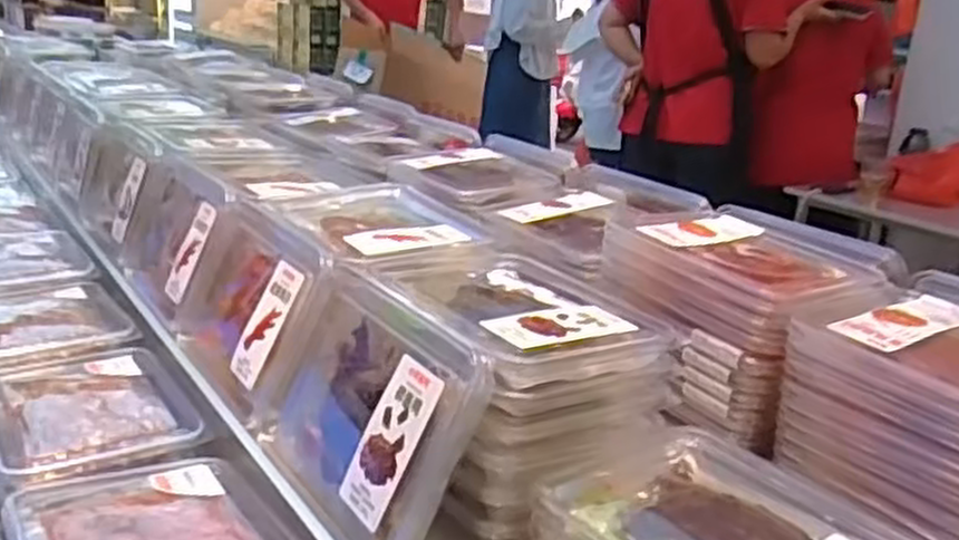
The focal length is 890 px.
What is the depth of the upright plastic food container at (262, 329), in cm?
77.8
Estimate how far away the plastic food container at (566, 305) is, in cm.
64.5
